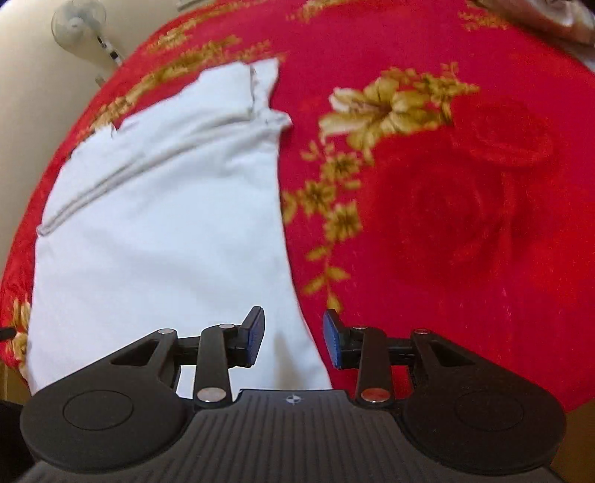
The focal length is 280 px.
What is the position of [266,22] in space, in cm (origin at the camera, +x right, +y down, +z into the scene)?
(-6.8, -56.4, 52.2)

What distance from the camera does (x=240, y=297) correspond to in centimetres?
21.1

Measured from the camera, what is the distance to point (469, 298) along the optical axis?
6.68 inches

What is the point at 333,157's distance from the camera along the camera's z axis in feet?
0.820

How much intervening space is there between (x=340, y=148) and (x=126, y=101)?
601mm

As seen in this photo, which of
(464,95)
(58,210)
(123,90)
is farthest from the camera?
(123,90)

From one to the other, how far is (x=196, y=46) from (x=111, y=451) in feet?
2.755

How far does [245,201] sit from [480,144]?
0.779 feet

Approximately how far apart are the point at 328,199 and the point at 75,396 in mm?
219

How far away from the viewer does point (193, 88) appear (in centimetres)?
39.5

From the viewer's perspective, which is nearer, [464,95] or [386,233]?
[386,233]

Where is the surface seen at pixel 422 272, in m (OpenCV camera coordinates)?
(0.093, 0.017, 0.187)

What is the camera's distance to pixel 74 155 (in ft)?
1.389

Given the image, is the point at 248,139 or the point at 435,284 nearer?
the point at 435,284

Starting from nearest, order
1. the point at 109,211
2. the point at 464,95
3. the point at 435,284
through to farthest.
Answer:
the point at 435,284 < the point at 464,95 < the point at 109,211

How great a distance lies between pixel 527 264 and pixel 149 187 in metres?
0.385

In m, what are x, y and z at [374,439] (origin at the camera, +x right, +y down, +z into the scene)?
(0.015, 0.037, 0.043)

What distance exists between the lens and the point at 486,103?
23.7 centimetres

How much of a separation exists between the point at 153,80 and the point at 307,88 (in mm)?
485

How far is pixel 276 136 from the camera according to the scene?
0.269m

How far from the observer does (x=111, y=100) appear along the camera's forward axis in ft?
1.972

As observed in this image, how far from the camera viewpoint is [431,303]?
0.176 meters

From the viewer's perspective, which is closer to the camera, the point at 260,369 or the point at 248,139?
the point at 260,369
